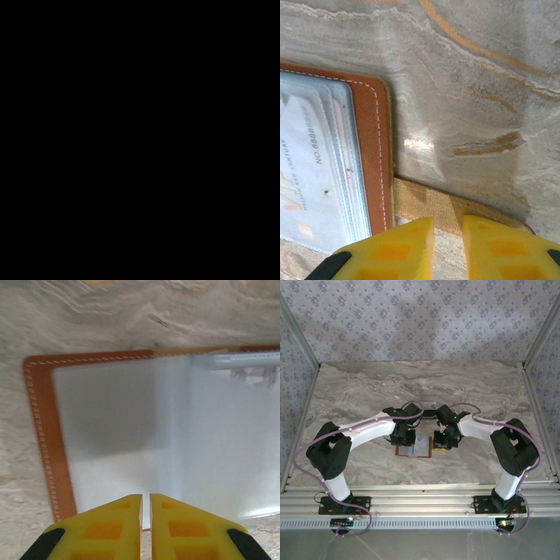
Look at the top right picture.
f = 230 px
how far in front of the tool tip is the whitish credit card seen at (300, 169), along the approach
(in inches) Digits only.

0.5

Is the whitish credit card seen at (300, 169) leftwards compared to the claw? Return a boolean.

True

